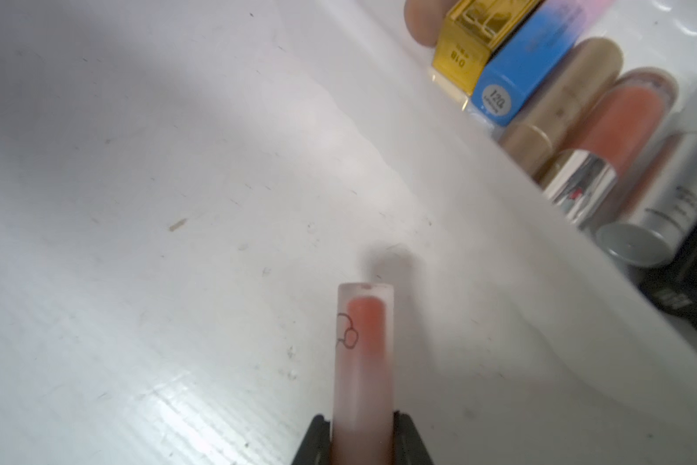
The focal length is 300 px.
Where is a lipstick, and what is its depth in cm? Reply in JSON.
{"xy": [577, 180], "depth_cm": 10.9}
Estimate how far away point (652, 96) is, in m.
0.11
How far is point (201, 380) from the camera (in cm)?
11.1
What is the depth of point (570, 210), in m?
0.11
